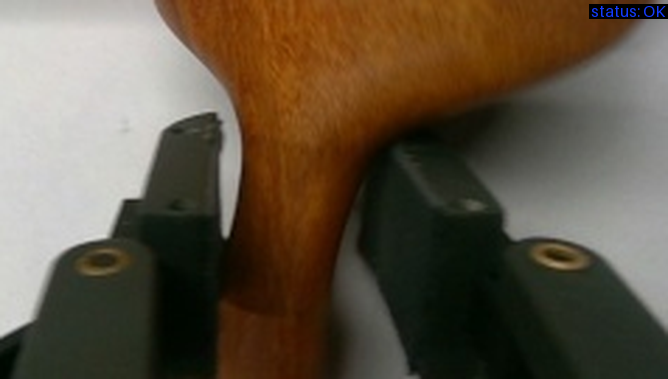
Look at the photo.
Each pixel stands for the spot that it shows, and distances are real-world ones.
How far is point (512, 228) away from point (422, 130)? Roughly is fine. Looks like 1 inch.
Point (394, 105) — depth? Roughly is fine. I'd estimate 3 inches.
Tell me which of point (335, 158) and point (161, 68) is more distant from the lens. Point (161, 68), it's more distant.
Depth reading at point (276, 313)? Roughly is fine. I'd estimate 3 inches.
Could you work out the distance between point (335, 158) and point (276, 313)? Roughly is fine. roughly 1 inch
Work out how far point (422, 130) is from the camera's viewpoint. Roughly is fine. The camera is 4 inches from point (422, 130).
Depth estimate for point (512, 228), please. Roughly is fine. Its depth is about 4 inches.
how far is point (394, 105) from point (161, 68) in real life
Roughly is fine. It's about 3 inches.
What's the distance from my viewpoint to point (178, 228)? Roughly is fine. 3 inches.
